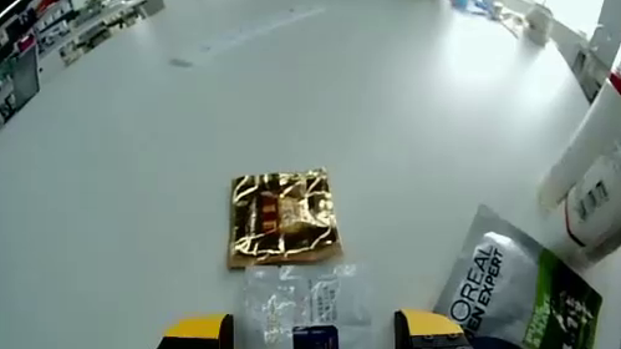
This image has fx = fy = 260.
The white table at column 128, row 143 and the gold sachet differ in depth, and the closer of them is the gold sachet.
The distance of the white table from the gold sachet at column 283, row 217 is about 7 in.
